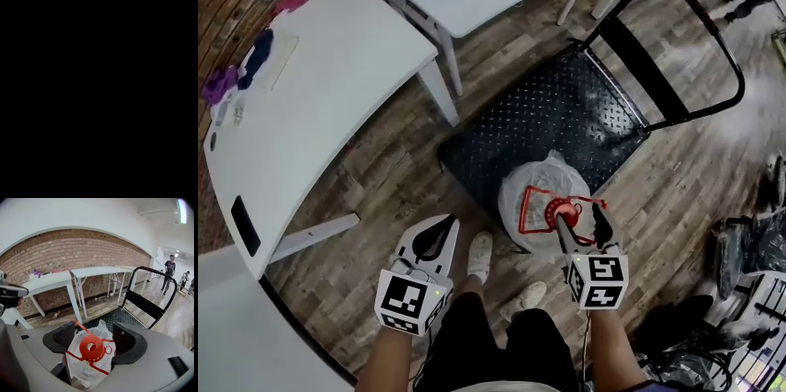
Which one is more distant from the lens: the spot at pixel <115, 260> or the spot at pixel <64, 268>? Return JSON.
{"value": "spot at pixel <115, 260>"}
From where this photo was taken, how far away is the spot at pixel <134, 311>, in mm? A rough figure will do. Return JSON.
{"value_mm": 1031}
Find the distance between the spot at pixel <103, 313> and the camera. Use mm. A rough figure will do. Return JSON.
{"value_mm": 1037}
Give the depth of the spot at pixel <140, 318> relative to the camera. Use mm. A rough figure will do. Return JSON.
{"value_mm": 884}
Give me the depth of the spot at pixel <128, 315>. Use mm. A rough figure will do. Return JSON.
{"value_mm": 777}
